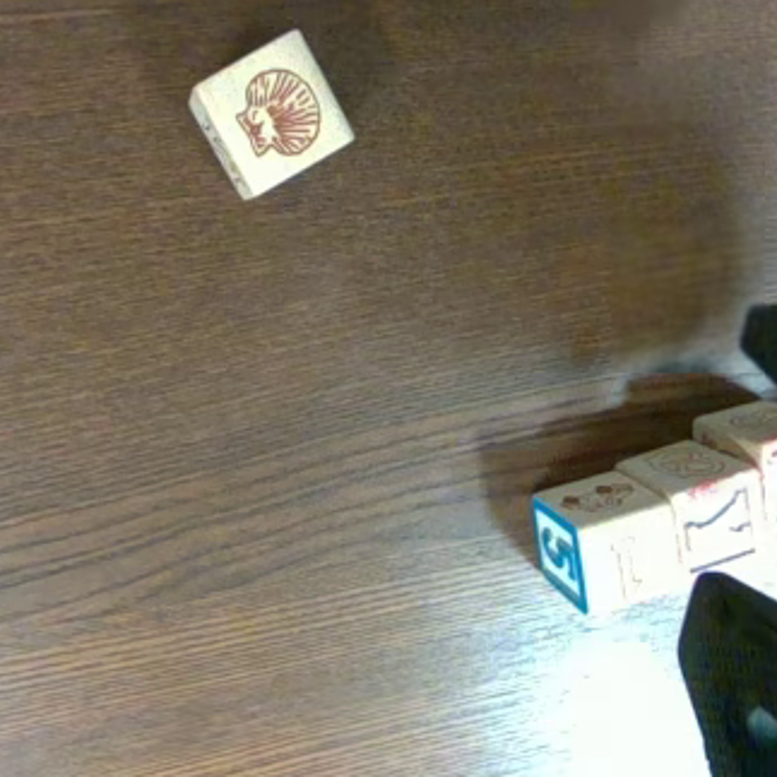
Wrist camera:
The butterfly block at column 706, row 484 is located 18 cm from the end effector's fingertips.
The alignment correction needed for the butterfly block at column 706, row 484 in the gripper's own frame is 12 cm to the right and 7 cm down.
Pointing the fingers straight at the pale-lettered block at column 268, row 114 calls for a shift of 1 cm to the left and 4 cm up.
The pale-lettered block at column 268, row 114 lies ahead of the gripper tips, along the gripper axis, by 13 cm.
